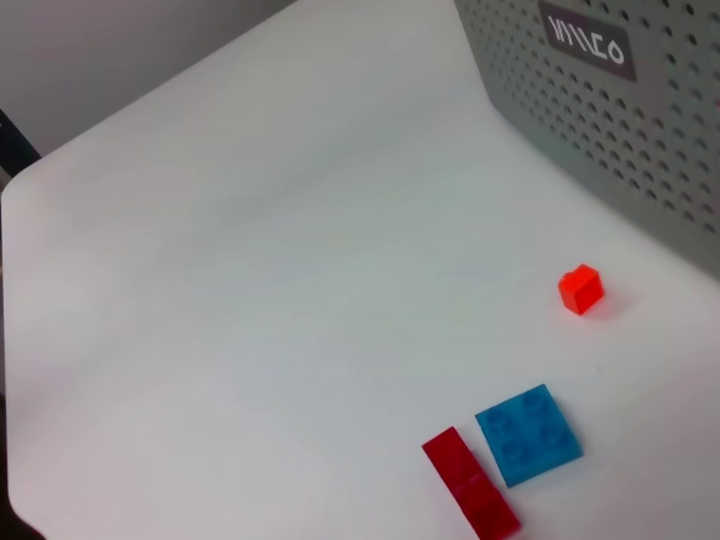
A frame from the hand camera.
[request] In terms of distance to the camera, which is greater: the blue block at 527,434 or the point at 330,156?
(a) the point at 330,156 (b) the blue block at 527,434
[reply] (a) the point at 330,156
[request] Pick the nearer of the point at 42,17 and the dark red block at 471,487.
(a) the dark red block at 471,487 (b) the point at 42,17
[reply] (a) the dark red block at 471,487
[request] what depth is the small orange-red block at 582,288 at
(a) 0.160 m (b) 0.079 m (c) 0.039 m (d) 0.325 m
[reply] (d) 0.325 m
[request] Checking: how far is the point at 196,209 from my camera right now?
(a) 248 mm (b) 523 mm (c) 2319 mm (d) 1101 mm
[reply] (b) 523 mm
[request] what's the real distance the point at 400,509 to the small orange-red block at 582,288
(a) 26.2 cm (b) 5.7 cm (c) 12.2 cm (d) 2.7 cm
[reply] (c) 12.2 cm
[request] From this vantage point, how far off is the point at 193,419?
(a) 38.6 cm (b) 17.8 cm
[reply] (a) 38.6 cm
